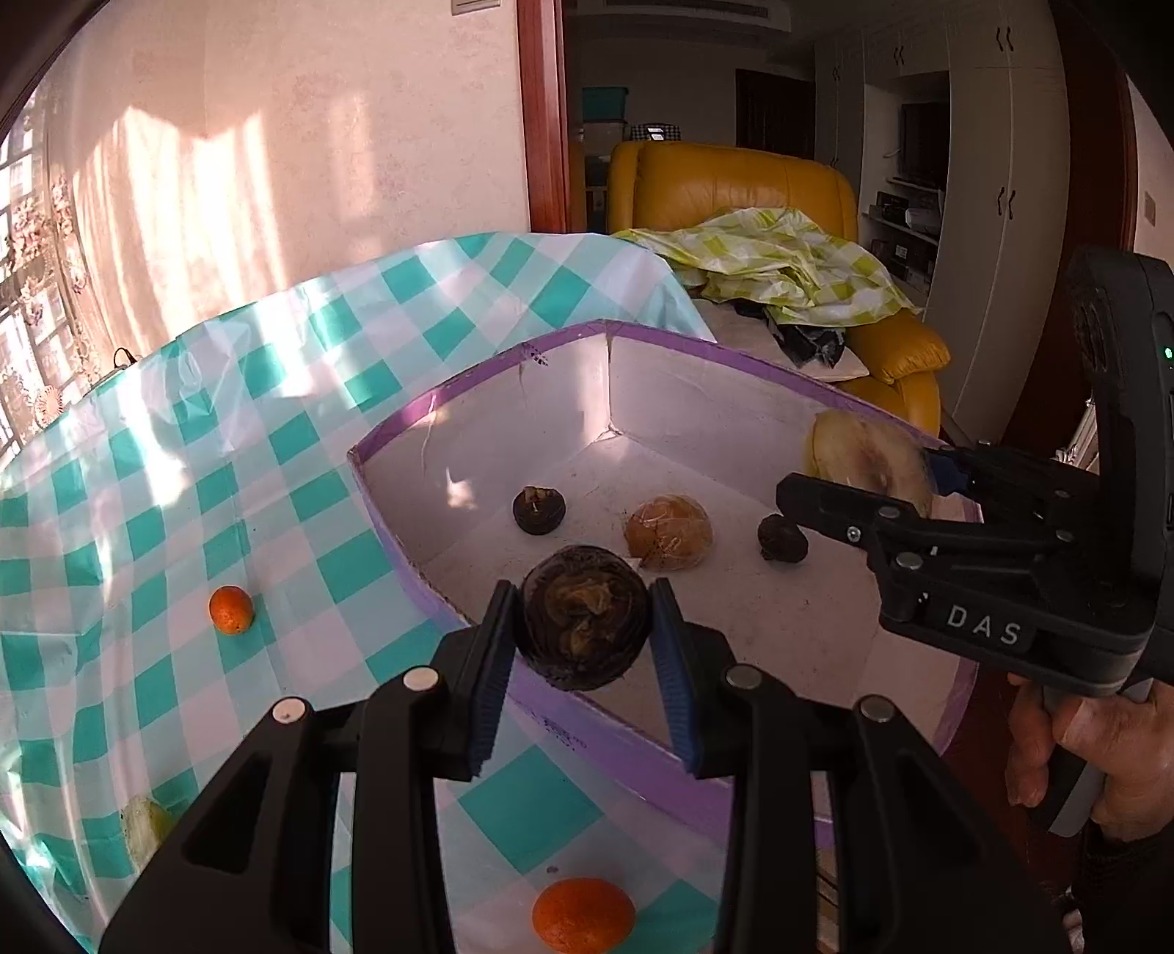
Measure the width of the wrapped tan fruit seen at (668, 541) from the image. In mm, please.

60

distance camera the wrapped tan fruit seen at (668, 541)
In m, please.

0.294

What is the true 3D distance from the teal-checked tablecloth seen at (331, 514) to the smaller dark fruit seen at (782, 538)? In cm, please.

37.1

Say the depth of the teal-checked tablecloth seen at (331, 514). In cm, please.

35.9

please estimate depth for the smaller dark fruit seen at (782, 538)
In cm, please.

29.4

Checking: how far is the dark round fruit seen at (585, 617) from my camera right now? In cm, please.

10.3

